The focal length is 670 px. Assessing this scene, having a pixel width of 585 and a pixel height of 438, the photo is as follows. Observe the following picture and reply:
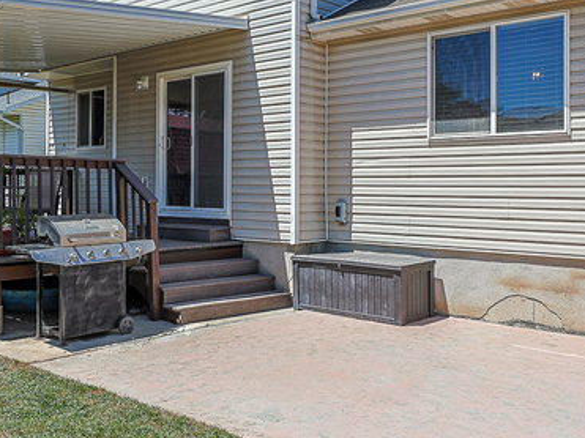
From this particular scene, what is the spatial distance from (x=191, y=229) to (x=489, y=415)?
208 inches

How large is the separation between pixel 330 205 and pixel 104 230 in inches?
127

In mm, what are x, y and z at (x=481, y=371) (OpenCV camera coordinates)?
(1498, 1192, 5715)

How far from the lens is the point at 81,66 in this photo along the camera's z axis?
10.9 m

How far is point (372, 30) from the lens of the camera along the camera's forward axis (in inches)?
318

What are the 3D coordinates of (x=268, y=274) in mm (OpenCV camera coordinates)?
(-338, 668, 8662)

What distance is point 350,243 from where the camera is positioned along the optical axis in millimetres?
8727

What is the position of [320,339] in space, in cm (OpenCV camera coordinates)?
(24, 113, 670)

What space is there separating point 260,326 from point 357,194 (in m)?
2.32

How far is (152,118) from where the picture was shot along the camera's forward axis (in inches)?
392

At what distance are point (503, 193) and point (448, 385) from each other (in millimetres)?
2898

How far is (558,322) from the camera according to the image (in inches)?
284

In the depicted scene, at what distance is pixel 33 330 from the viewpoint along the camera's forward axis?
6850 mm

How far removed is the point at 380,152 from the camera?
8.37 meters

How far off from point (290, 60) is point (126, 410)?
5.11m

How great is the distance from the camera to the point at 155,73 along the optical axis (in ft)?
32.1

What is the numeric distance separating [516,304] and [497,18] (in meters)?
3.09

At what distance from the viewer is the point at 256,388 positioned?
16.7 ft
